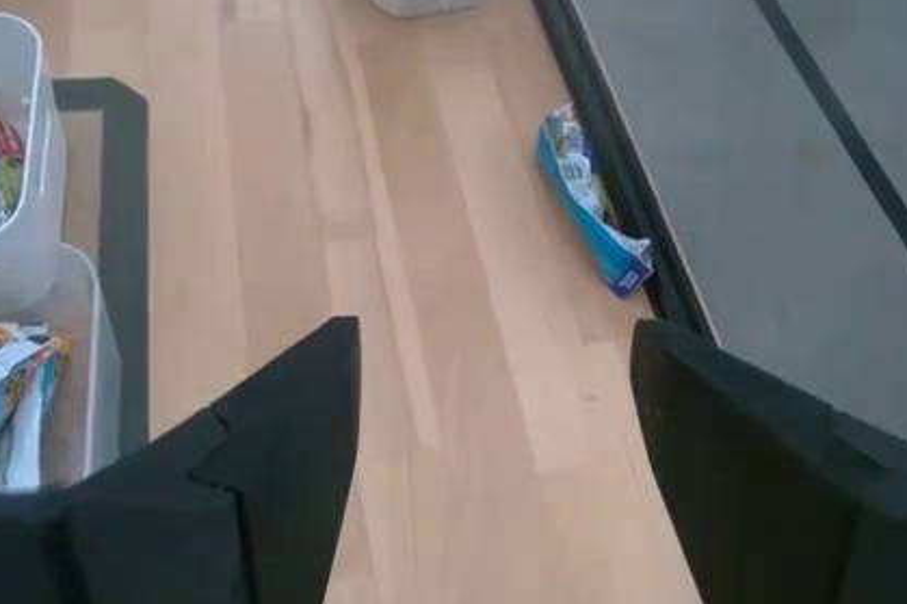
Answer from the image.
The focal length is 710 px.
Which way, and how far, should the hand shift sideways to be centered on the black frame rail @ (x=596, y=100)? A rough figure will do. Say it as you would aloud.
right: ten centimetres
Looking down from my wrist, is the blue bar @ (x=594, y=204) off to my left?
no
How far is the black frame rail @ (x=596, y=100) from where the picture was taken? A rough figure will do. Say it as you would aloud.
fifty centimetres
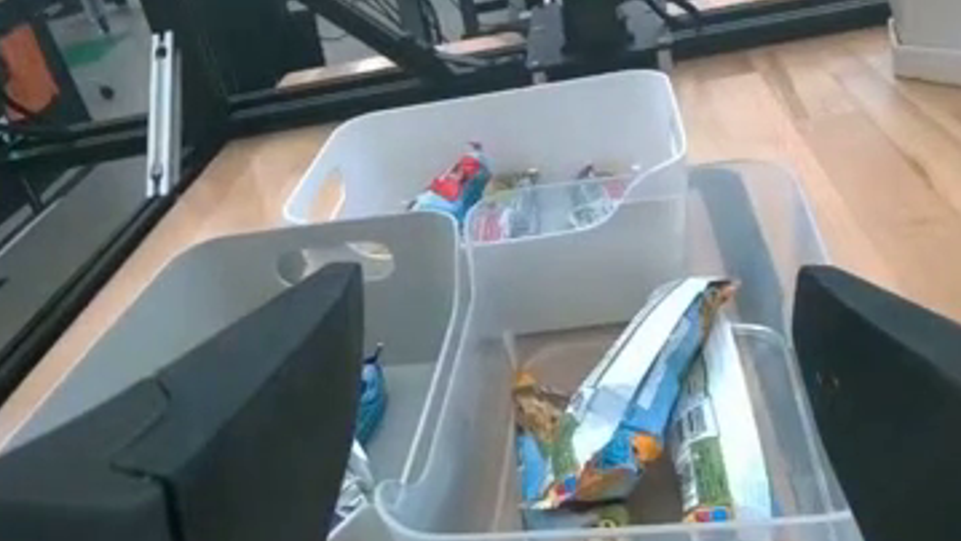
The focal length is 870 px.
Which way, and how far, should the hand shift sideways to be centered on the silver-blue bars @ (x=630, y=395)? A rough figure will do. Say it as you would aloud.
right: three centimetres
How far is the silver-blue bars @ (x=630, y=395) from where the picture was taken? A rough figure will do. Say it as you would aloud.
thirty-one centimetres
